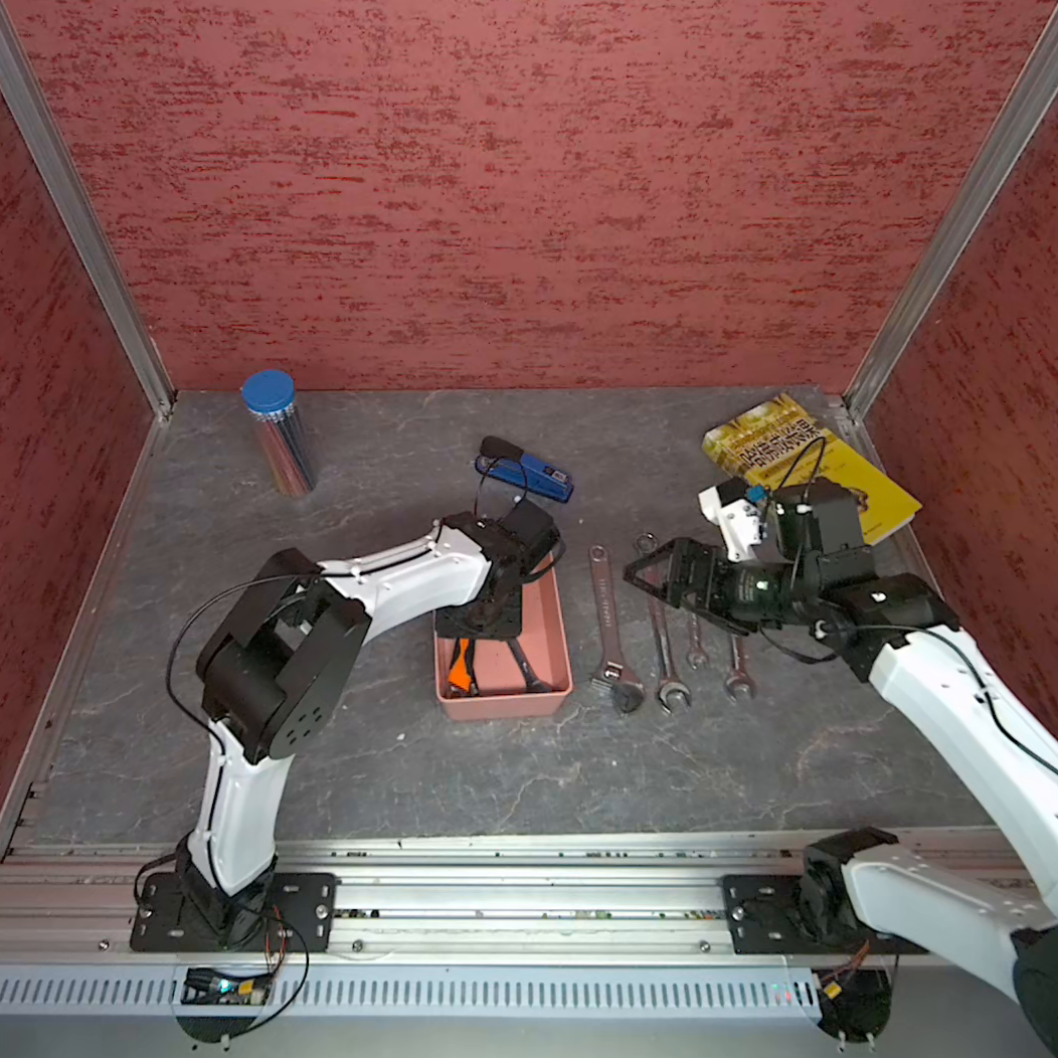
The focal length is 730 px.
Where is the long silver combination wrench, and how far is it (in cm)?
(614, 666), 92.7 cm
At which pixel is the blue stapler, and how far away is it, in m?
(494, 456), 1.124 m
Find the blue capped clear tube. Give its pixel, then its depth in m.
(269, 395), 0.954 m
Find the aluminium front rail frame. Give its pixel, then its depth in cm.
(555, 959), 73.5 cm
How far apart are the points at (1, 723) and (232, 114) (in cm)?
78.1
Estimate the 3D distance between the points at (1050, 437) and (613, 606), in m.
0.556
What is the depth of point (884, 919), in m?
0.610
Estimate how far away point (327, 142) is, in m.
0.927
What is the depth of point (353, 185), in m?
0.969
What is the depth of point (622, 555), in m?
1.040
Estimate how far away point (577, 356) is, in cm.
121.0
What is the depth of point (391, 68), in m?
0.854
